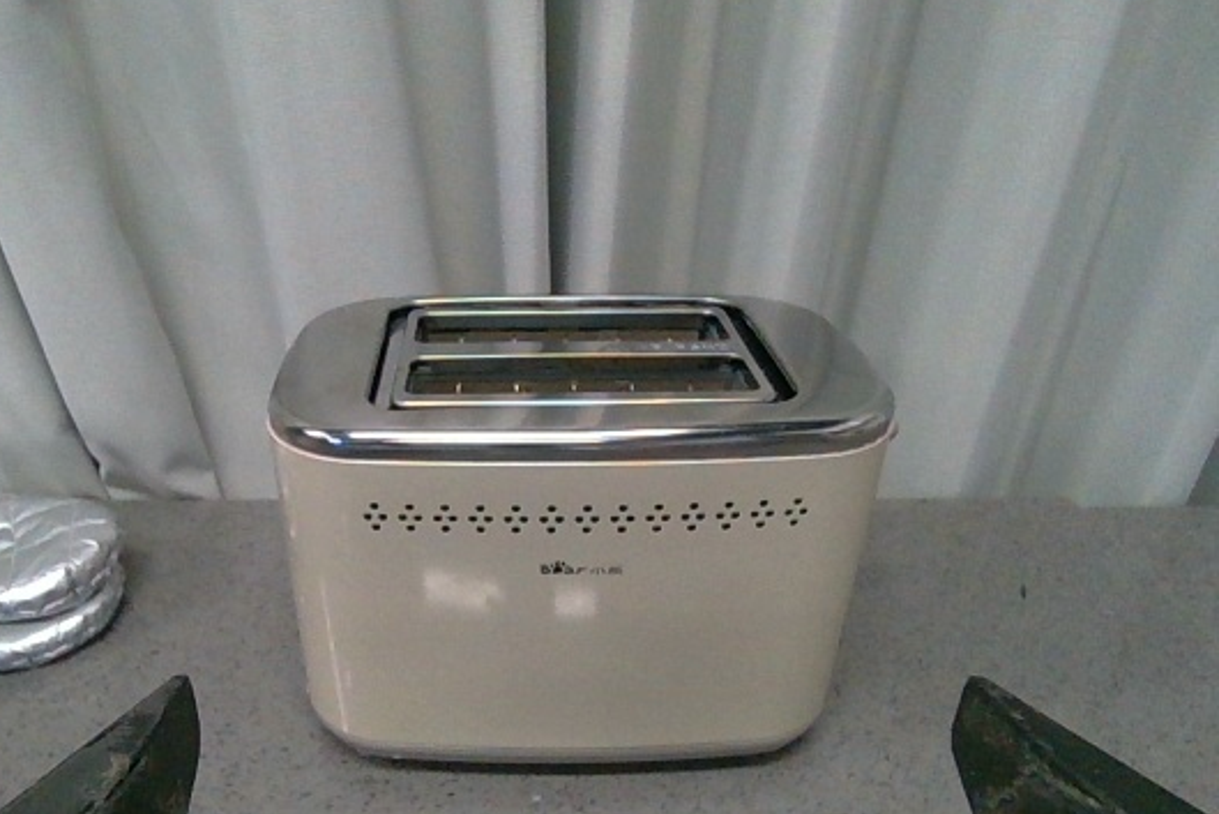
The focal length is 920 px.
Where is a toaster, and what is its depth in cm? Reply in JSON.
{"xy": [577, 517], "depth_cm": 34.7}
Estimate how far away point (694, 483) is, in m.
0.336
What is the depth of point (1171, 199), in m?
0.555
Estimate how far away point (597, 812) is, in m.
0.411
